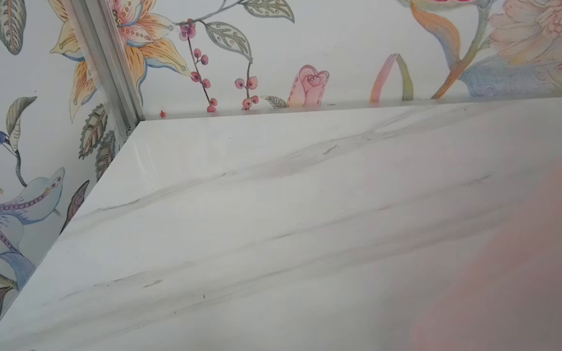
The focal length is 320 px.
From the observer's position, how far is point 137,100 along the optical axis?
1.597 ft

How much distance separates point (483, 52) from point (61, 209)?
1.777ft

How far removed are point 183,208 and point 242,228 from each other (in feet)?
0.225

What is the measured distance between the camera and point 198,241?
282 mm

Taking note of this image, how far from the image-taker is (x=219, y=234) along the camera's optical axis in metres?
0.288

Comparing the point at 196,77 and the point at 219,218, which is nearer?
the point at 219,218

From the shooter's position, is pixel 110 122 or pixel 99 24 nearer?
pixel 99 24

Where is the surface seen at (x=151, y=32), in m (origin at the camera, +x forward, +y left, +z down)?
(0.435, 0.182, -0.189)

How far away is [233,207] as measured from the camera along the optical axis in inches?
12.37

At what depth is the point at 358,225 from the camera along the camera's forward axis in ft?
0.963

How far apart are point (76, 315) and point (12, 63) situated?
258 mm

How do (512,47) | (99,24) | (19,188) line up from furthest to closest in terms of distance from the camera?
(512,47) > (99,24) > (19,188)

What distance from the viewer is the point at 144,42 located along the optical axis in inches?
17.46

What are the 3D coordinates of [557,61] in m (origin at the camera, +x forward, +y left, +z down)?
(0.456, -0.301, -0.118)

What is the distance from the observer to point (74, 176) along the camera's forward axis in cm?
38.5

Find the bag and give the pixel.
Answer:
[547,259]

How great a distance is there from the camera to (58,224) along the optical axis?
0.354 metres

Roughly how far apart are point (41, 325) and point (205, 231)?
15.3cm
